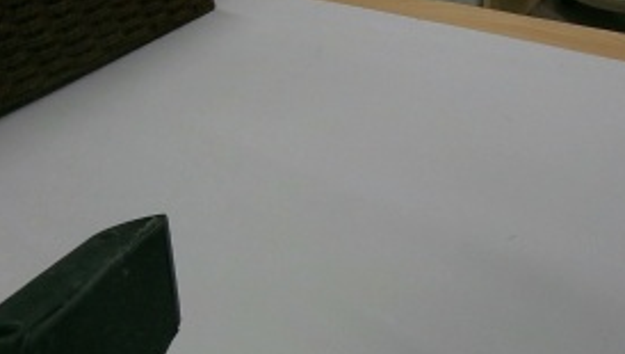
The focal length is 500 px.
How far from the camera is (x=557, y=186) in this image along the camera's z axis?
27.7cm

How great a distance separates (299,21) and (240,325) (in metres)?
0.35

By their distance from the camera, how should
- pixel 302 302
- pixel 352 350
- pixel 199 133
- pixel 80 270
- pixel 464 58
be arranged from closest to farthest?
pixel 80 270 < pixel 352 350 < pixel 302 302 < pixel 199 133 < pixel 464 58

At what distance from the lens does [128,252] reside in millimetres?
81

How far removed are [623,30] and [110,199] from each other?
176.6 cm

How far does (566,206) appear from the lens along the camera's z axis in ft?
0.87

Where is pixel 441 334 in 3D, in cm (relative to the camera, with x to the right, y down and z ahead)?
(5.9, 7.2, 21.9)

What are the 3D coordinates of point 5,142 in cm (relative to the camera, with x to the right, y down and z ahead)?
(-23.2, -2.5, 40.8)

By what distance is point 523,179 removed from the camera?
11.29 inches

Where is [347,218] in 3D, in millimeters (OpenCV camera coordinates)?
(21, 24, 286)

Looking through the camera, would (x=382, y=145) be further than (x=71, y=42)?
No

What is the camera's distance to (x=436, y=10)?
533mm

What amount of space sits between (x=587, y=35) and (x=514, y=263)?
1.009ft

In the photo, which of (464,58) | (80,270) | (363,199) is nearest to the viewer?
(80,270)

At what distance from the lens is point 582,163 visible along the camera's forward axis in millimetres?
290

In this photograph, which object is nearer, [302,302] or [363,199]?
[302,302]

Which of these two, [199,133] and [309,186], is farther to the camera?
[199,133]

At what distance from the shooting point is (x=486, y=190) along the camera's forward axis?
285mm

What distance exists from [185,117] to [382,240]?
0.20 meters

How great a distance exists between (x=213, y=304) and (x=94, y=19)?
0.33 metres

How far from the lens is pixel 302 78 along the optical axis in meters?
0.42

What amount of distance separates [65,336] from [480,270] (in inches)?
8.36

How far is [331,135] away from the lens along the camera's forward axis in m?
0.35
